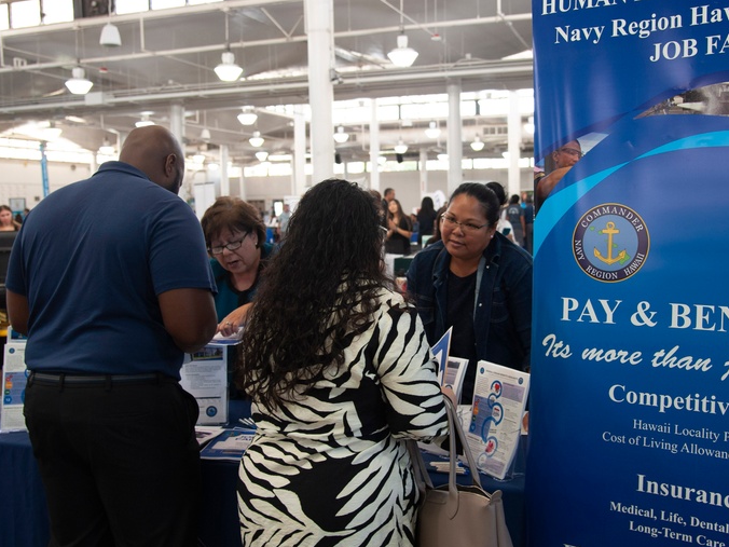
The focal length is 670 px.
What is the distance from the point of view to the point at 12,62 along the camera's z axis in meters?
15.8

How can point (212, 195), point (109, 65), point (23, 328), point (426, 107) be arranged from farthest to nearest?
point (426, 107) > point (109, 65) > point (212, 195) > point (23, 328)

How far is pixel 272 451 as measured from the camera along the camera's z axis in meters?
1.49

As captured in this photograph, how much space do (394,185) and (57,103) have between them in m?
18.8

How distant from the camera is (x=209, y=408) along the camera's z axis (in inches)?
86.5

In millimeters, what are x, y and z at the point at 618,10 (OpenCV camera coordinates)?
(628, -650, 1634)

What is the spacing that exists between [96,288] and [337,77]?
7522mm

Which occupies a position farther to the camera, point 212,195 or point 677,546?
point 212,195

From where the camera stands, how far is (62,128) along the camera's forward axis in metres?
23.7

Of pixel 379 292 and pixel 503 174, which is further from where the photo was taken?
pixel 503 174

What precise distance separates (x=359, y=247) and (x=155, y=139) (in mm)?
750

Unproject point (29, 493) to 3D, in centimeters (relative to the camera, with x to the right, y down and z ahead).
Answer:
(-101, 66, 206)

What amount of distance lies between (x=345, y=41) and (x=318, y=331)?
13.0 m

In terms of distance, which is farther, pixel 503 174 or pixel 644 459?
pixel 503 174

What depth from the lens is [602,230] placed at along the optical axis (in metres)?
1.68

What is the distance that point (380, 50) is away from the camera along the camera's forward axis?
547 inches

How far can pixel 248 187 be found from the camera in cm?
3388

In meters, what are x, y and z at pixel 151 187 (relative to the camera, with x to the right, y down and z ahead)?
(-0.52, -0.21, 1.66)

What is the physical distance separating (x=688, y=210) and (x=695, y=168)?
10cm

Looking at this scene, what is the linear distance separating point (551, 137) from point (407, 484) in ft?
3.11

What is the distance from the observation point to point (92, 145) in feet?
84.8

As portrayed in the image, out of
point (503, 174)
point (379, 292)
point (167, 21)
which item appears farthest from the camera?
point (503, 174)

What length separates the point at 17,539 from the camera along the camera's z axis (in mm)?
2096
